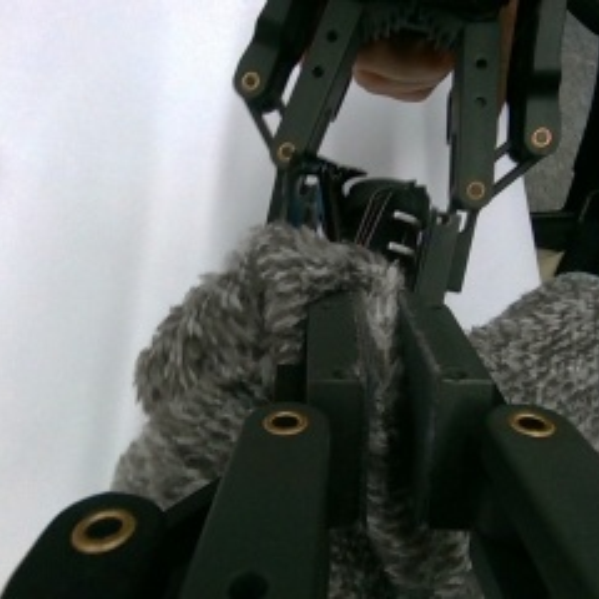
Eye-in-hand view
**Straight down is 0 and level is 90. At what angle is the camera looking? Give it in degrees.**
22

